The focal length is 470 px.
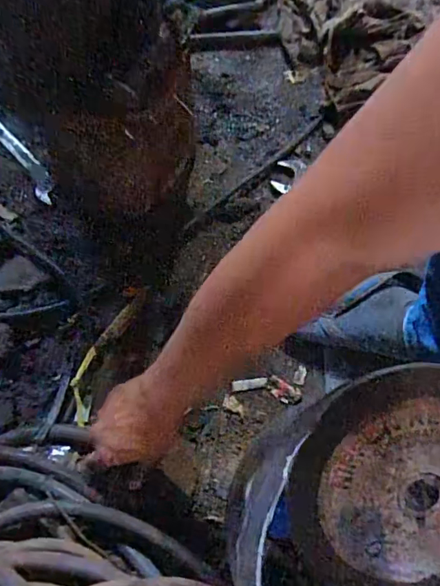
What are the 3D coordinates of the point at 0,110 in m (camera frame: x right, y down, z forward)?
(-0.328, -0.274, 0.695)

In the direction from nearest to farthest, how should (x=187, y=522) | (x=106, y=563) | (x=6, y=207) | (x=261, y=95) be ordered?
(x=106, y=563)
(x=187, y=522)
(x=6, y=207)
(x=261, y=95)

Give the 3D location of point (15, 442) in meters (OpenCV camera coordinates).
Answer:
(-0.232, 0.169, 0.532)

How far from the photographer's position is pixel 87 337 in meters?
0.596

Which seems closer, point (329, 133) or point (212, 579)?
point (212, 579)

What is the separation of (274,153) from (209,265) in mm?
193

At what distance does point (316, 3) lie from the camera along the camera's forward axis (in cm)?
72.4

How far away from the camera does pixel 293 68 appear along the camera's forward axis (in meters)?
0.734

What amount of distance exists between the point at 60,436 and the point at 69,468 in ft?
0.121

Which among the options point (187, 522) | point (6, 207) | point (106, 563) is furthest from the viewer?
point (6, 207)

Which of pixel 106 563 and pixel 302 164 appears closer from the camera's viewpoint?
pixel 106 563

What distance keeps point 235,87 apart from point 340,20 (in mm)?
185

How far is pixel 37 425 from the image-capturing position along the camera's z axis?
0.542m

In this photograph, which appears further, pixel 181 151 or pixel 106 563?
pixel 181 151

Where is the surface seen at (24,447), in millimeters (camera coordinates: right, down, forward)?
(-220, 174, 529)

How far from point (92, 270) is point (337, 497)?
414 millimetres

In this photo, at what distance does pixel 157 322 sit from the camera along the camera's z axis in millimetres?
596

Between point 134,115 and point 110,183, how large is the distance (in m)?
0.110

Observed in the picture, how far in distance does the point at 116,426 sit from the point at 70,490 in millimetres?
112

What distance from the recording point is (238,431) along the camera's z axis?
565 millimetres

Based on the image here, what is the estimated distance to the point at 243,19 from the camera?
29.40 inches

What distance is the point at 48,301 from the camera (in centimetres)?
60.1

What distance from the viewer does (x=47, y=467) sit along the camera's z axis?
51.6 cm
